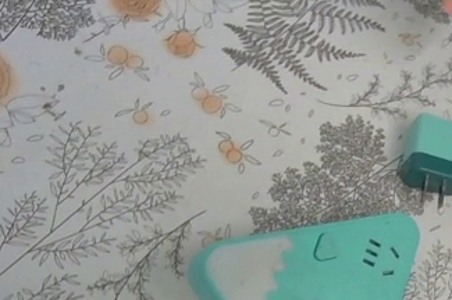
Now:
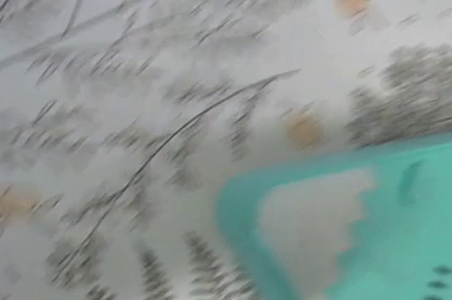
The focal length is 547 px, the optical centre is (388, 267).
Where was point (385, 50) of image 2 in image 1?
[266, 177]
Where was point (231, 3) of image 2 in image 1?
[151, 182]
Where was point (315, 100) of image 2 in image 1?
[223, 225]
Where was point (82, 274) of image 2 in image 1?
out of view
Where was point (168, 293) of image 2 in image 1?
out of view
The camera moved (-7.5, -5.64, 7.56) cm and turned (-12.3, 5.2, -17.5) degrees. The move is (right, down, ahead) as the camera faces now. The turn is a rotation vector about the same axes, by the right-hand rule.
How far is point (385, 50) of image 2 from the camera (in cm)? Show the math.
Same point in image 1: (266, 177)
Lens distortion: small
Corrected for the turn = (266, 177) rotated by (12.3, -5.2, 17.5) degrees = (258, 3)
Shift in x = 258 - 385 = -127 px
Pixels from centre = 258 - 388 = -130 px
Depth = (focal length * move right - pixels from centre * move ahead) / shift = (547 * (-7.5) - (-130) * 7.56) / (-127) = (-4102.5 - (-982.8)) / (-127) = -3119.7 / (-127) = 24.6 cm
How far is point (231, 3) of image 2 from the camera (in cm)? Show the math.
Same point in image 1: (151, 182)
Lens distortion: small
Corrected for the turn = (151, 182) rotated by (12.3, -5.2, 17.5) degrees = (130, -36)
Shift in x = 130 - 231 = -101 px
Pixels from centre = 130 - 388 = -258 px
Depth = (focal length * move right - pixels from centre * move ahead) / shift = (547 * (-7.5) - (-258) * 7.56) / (-101) = (-4102.5 - (-1950.48)) / (-101) = -2152.02 / (-101) = 21.3 cm
